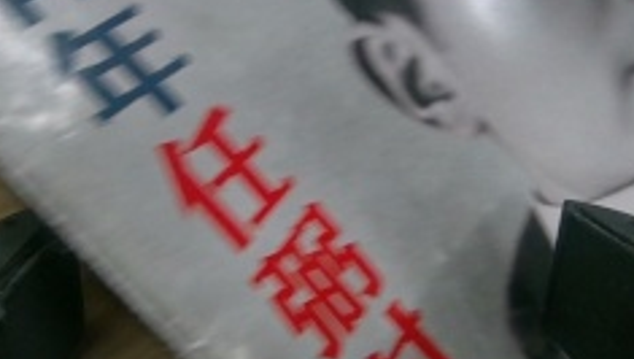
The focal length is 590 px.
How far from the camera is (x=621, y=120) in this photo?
0.374ft

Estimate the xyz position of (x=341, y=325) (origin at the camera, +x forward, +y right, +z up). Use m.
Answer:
(0.071, 0.003, -0.018)

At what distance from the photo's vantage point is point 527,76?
108mm

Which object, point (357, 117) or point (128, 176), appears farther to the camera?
point (357, 117)

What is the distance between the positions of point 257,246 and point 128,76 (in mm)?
25

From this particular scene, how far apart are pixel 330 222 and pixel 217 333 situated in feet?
0.07

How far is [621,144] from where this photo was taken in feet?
0.37

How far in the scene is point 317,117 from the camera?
0.269 ft

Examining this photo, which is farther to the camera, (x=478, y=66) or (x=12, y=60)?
(x=478, y=66)

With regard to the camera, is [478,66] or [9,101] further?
[478,66]

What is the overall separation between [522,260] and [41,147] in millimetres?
72

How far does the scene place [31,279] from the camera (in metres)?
0.07

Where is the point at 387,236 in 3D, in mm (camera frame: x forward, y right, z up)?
(81, 9, -8)

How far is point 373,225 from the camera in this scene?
0.08 metres

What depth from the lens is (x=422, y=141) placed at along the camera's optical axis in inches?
3.60

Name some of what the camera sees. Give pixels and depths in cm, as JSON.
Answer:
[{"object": "cover", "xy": [260, 187], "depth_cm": 7.2}]

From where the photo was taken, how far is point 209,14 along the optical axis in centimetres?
7.8

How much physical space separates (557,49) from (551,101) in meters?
0.01
